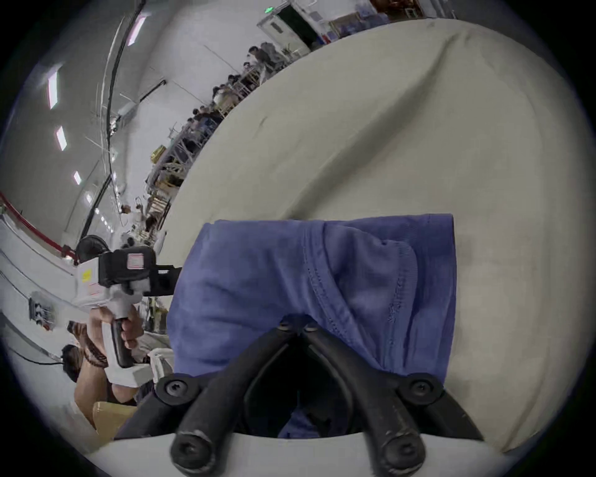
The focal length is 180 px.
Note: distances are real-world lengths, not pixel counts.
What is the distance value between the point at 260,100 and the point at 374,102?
66.4 centimetres

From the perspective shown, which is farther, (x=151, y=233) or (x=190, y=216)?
(x=151, y=233)

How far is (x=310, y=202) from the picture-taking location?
173mm

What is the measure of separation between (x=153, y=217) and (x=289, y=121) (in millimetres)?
4297

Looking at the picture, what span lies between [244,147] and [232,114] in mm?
1006

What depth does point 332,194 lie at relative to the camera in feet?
0.521

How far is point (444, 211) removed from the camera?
91 mm

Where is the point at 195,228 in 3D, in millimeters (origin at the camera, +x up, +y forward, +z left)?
(25, 385, 251)

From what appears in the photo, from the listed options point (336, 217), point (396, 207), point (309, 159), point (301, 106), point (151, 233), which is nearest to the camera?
point (396, 207)

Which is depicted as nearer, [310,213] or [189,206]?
[310,213]

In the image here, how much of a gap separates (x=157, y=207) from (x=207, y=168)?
3.839 m

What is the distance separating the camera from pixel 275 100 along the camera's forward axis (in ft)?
1.455

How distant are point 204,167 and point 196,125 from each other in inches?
242.82

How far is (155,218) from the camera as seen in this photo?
3.131 meters

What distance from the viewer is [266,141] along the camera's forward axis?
0.316m

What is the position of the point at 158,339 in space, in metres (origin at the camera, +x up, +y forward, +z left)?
(-0.655, 0.785, 0.912)

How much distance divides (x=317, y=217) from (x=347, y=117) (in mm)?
151

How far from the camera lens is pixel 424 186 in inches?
4.21

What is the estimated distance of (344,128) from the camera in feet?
0.611

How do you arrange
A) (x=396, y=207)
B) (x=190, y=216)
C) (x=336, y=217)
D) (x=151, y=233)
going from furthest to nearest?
(x=151, y=233), (x=190, y=216), (x=336, y=217), (x=396, y=207)

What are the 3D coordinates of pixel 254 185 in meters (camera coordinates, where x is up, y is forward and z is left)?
(0.084, 0.264, 0.068)

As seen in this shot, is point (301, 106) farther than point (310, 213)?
Yes

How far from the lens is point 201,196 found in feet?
1.523
